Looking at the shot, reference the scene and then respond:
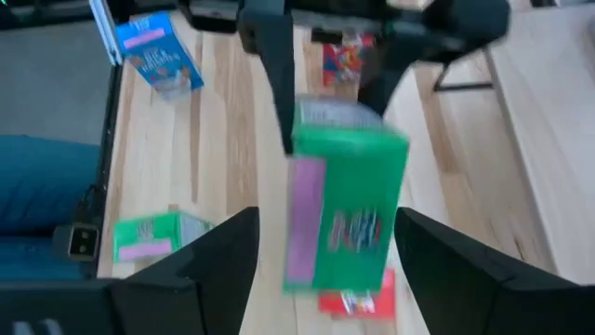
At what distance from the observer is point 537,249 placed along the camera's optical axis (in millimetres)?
394

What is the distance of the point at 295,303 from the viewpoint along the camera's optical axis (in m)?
0.394

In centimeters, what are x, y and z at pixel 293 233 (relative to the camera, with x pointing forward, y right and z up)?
(11.1, -0.3, -2.3)

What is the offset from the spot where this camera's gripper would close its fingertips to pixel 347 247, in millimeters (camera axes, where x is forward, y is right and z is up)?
(3, 7, -11)

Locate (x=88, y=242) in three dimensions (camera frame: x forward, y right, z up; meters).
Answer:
(0.408, -0.291, -0.099)

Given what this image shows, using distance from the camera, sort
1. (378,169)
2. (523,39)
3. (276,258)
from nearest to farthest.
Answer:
1. (378,169)
2. (523,39)
3. (276,258)

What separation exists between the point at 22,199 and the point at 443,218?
0.629 m

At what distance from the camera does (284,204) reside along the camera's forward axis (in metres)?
0.437

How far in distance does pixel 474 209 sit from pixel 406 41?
33.5 cm

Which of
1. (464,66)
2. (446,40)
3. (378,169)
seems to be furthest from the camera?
(464,66)

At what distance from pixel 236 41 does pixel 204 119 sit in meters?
0.162

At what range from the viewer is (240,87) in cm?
50.7

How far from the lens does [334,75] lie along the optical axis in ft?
1.540

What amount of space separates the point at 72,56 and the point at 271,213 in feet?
5.703

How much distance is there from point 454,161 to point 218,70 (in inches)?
16.10

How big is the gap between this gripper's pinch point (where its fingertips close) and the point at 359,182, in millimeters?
17

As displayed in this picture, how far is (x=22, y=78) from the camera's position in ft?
5.026

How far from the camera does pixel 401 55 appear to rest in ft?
0.558

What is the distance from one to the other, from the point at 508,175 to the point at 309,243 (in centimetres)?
43.3

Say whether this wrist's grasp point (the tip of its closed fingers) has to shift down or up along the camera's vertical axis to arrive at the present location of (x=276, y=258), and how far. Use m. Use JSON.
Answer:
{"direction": "down", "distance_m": 0.102}

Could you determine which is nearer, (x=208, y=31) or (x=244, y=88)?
(x=208, y=31)

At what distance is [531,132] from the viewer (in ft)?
0.956

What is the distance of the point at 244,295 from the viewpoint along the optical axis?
90mm

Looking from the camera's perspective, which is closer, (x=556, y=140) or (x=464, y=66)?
(x=556, y=140)

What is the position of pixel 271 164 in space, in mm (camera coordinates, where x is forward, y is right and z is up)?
(458, -45, 9)

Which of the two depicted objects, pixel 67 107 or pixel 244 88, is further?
pixel 67 107

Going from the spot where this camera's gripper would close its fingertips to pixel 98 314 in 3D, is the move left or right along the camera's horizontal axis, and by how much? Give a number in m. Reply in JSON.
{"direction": "left", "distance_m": 0.034}
